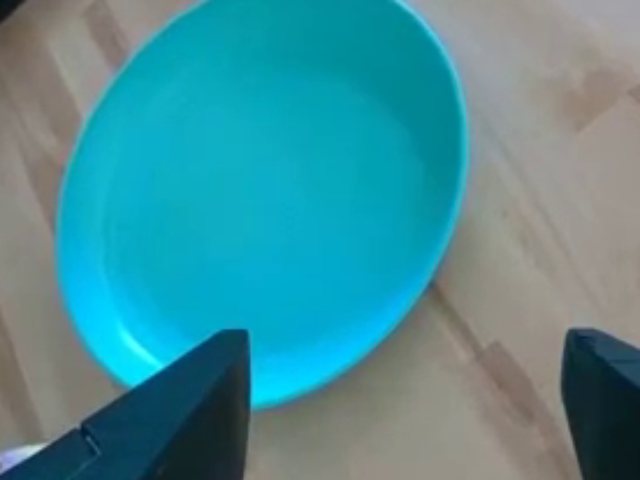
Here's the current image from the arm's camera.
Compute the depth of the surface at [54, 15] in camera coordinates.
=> Maybe 45.3 cm.
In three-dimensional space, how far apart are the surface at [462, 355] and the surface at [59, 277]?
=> It comes to 18.5 cm.
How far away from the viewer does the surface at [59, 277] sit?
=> 34.7 cm or so.
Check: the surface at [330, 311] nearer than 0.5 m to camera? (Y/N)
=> Y
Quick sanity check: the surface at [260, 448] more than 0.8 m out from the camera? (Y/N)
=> N
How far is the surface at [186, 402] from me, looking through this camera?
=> It's roughly 8.1 cm from the lens.
